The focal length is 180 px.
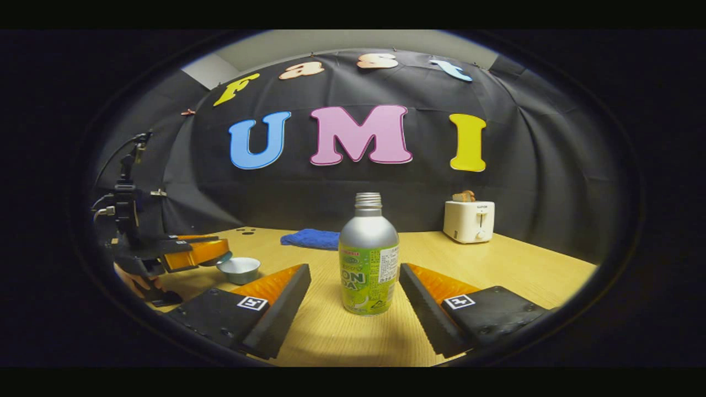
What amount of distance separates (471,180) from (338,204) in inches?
22.44

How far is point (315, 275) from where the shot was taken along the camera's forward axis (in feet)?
1.097

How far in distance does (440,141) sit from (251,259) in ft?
2.446

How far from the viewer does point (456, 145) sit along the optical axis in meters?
0.587

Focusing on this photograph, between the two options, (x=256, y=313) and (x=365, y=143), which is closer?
(x=256, y=313)

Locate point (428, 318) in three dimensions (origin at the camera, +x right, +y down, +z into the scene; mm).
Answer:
(47, 82, 79)

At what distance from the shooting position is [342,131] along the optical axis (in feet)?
1.970

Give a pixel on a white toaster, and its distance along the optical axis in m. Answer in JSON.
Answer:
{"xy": [469, 221], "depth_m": 0.475}

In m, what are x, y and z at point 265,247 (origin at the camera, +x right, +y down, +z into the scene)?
(-0.286, 0.163, 0.500)

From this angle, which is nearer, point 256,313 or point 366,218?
point 256,313

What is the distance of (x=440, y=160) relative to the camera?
60.7 cm

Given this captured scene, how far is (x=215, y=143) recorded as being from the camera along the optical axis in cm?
56.0

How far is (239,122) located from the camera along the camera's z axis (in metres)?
0.548

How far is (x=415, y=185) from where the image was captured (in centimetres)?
63.7

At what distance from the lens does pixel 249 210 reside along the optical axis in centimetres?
66.7

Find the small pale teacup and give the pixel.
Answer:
[239,268]

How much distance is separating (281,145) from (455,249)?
73.9 centimetres

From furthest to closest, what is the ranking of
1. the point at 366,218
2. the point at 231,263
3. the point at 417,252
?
the point at 417,252, the point at 231,263, the point at 366,218

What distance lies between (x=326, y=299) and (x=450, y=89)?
95.9cm
